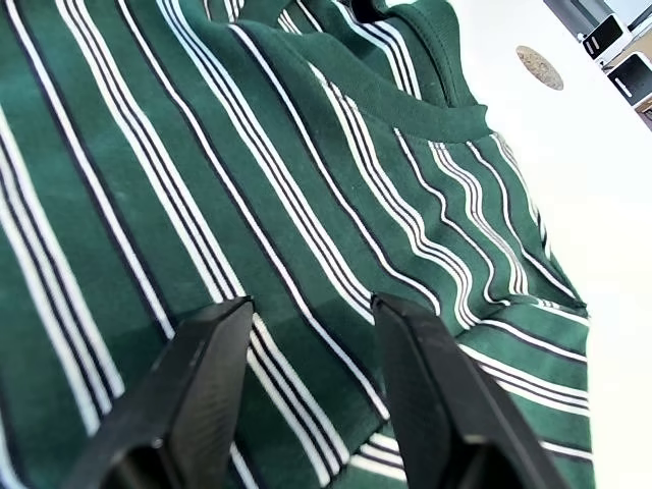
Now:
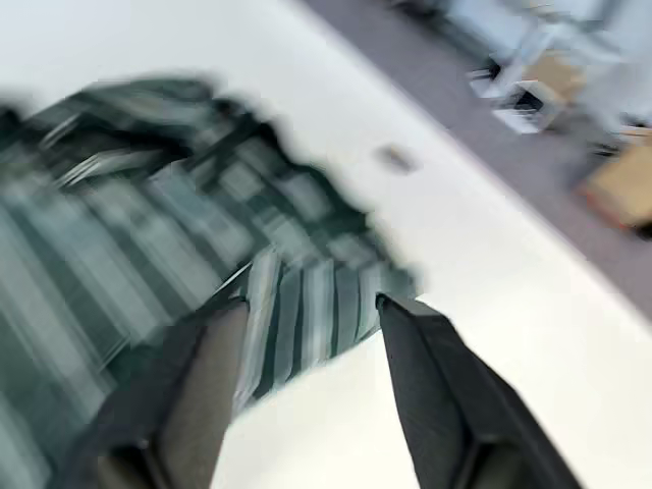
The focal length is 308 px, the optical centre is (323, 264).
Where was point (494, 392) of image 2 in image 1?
on the gripper
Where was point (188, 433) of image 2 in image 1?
on the gripper
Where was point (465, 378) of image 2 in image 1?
on the gripper
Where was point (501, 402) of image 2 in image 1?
on the gripper
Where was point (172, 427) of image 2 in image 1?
on the gripper
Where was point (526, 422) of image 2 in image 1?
on the gripper
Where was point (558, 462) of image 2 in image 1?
on the gripper
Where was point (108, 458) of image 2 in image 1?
on the gripper
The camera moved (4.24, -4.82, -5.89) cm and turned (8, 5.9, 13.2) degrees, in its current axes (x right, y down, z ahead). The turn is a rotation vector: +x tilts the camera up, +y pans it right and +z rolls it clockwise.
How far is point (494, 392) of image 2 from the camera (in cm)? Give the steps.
Same point in image 1: it moves with the camera, so can't triangulate
Estimated depth: about 5.9 cm
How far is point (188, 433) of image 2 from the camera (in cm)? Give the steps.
Same point in image 1: it moves with the camera, so can't triangulate
Estimated depth: about 6.1 cm
